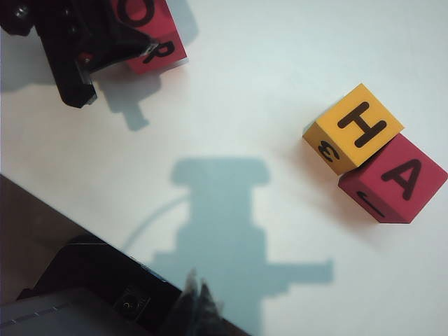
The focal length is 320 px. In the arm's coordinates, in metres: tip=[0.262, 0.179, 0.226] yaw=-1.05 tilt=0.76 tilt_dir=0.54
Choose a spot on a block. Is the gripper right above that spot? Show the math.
Block: at (395, 183)
Where the gripper would land: (222, 254)
Offset right in the image ~ 0.133 m
Offset up in the image ~ 0.060 m
Image right, in the arm's axes = (cos(yaw), sin(yaw)) = (cos(-1.05), sin(-1.05)) = (0.498, -0.867)
Image up, in the arm's axes = (-sin(yaw), cos(yaw)) = (0.867, 0.498)
Move = offset right * image right + offset up * image up = 0.133 * (0.498, -0.867) + 0.060 * (0.867, 0.498) = (0.118, -0.085) m
New position = tip + move = (0.262, 0.179) + (0.118, -0.085) = (0.380, 0.094) m
Length of the move = sqrt(0.118**2 + (-0.085)**2) = 0.145 m
Lined up (within 0.02 m)? 0.145 >= 0.02, so no
